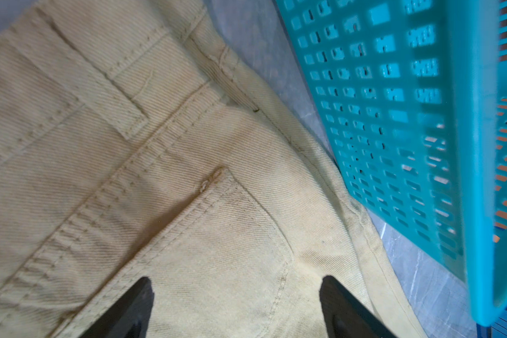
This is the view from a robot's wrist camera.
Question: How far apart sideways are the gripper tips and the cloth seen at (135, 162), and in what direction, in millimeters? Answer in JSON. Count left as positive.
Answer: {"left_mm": 59}

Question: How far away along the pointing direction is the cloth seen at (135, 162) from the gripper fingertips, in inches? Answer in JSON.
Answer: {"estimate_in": 1.8}

